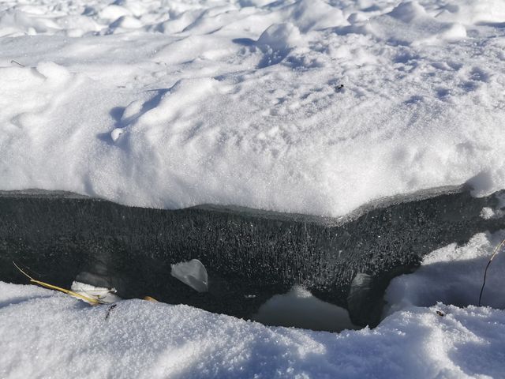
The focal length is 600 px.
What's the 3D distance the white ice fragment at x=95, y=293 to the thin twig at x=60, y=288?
approx. 4 centimeters

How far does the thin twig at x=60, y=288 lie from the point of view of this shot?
approx. 72 centimeters

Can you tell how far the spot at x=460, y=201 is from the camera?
approx. 66 centimeters

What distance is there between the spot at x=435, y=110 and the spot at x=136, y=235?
approx. 37 centimeters

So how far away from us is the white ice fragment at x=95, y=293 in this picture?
approx. 73 centimeters

